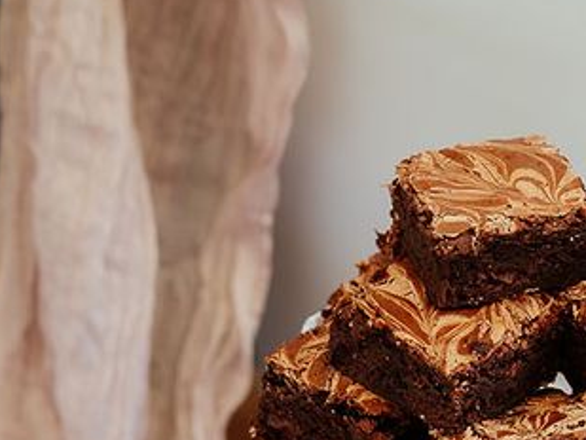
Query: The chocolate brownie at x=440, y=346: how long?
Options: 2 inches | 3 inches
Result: 3 inches
